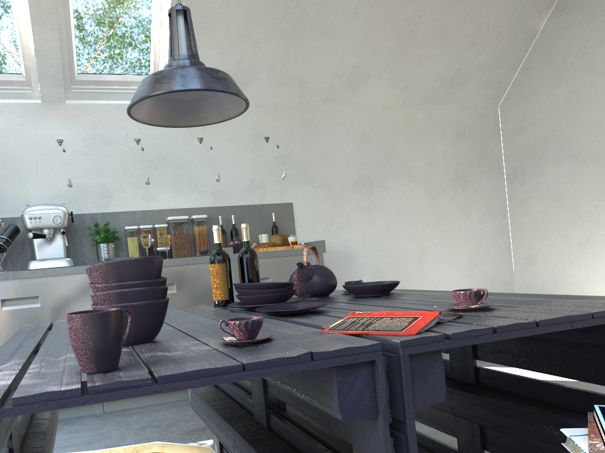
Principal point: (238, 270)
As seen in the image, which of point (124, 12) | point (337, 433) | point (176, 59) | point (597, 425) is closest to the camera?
point (597, 425)

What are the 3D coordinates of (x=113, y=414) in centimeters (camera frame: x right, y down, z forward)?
(-89, 101, 361)

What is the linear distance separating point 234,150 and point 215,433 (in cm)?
305

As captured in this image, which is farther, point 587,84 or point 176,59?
point 587,84

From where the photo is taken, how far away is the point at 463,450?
1967 millimetres

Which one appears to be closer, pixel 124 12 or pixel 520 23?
pixel 124 12

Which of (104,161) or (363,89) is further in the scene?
(363,89)

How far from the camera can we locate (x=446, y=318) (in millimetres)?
1192

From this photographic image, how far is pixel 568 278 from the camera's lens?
476 centimetres

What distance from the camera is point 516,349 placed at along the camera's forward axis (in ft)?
5.56

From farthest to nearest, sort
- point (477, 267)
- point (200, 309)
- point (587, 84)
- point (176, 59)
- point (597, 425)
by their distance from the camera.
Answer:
point (477, 267), point (587, 84), point (200, 309), point (176, 59), point (597, 425)

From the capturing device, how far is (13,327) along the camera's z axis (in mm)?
3444

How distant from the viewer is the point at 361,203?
4.84 metres

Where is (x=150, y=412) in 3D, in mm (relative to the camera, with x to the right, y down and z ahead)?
(-620, 982, 3568)

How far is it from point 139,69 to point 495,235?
3.81m

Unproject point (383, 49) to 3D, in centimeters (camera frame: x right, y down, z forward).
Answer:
(128, -193, 449)

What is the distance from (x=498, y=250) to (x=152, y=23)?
395 centimetres

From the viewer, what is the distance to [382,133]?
4924 mm

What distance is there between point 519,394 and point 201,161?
3.26 metres

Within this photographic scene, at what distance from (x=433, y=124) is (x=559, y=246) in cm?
164

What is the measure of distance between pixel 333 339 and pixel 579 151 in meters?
4.61

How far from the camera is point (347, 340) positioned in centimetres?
105

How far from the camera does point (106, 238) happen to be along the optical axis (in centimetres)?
394
